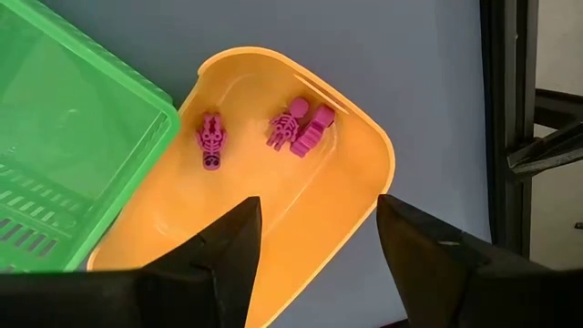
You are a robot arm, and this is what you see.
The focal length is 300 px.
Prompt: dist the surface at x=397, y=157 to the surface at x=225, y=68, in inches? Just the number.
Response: 5

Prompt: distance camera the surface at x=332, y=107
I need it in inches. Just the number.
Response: 7

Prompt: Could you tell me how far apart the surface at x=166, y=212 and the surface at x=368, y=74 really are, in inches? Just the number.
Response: 6

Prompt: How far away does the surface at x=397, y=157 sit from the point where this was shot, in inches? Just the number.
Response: 8

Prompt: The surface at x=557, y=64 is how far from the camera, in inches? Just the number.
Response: 8

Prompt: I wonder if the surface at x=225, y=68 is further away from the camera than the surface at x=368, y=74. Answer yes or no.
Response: no

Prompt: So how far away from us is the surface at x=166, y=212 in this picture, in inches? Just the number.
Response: 8

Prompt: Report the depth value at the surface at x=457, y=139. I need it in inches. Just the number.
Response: 8

